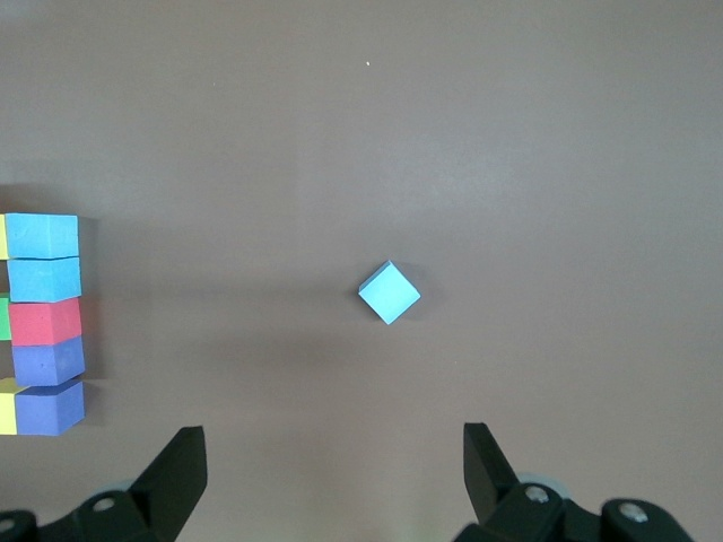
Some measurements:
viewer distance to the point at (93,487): 70.5 cm
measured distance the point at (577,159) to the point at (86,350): 78.9 cm
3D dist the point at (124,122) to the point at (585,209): 67.6 cm
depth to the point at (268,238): 64.3 cm
